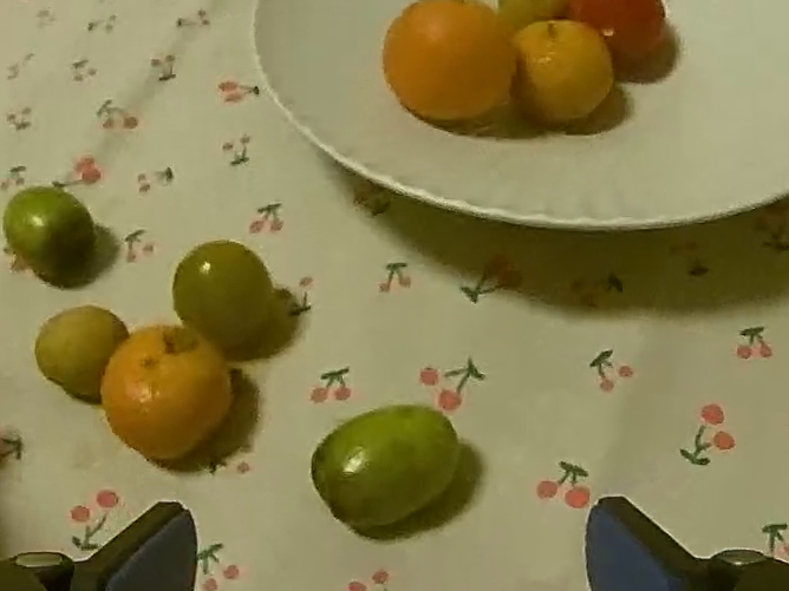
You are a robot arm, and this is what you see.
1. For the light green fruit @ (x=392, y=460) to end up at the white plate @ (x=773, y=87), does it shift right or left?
right
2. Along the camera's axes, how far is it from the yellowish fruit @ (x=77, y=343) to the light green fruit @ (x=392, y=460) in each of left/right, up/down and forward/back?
8.6 cm right, 2.5 cm down, 3.1 cm back
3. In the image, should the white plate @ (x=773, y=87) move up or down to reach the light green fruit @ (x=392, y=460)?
down
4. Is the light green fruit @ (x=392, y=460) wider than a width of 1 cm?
yes
